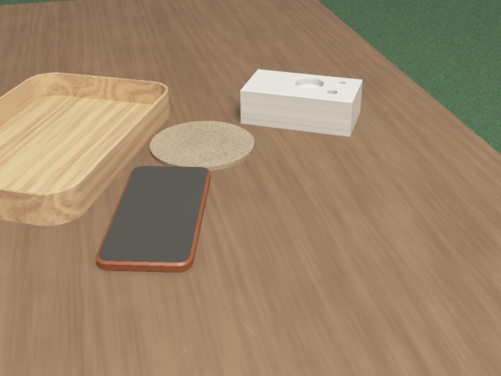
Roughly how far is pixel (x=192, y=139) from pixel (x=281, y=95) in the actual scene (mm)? 94
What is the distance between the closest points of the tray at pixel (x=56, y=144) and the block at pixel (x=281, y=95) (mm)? 74
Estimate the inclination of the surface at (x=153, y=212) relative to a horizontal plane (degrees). 0
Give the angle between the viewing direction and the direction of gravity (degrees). 60
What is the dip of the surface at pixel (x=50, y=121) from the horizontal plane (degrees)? 0
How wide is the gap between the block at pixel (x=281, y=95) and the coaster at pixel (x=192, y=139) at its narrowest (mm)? 13
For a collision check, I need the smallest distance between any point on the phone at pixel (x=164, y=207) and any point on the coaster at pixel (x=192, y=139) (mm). 4
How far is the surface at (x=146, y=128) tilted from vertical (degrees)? 0
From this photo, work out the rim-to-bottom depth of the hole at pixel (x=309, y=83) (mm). 6
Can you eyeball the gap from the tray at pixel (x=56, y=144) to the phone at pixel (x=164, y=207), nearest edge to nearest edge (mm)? 13
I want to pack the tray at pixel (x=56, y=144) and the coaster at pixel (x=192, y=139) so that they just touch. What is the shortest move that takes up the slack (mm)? 5
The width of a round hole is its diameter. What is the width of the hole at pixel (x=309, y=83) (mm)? 28
